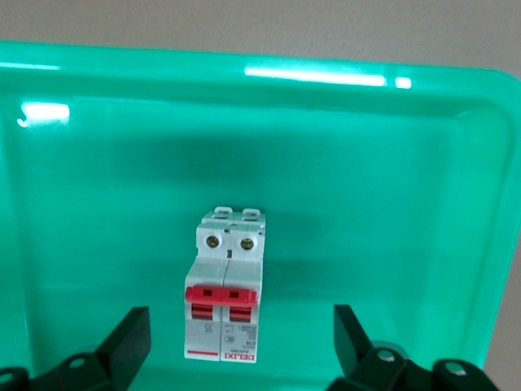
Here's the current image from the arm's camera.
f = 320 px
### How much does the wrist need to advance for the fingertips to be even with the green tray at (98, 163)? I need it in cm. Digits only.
4.4

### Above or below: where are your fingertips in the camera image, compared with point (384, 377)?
above

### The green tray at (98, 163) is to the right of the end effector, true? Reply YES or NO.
NO

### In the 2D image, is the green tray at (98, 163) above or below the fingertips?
above

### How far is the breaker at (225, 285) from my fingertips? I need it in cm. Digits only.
2.7

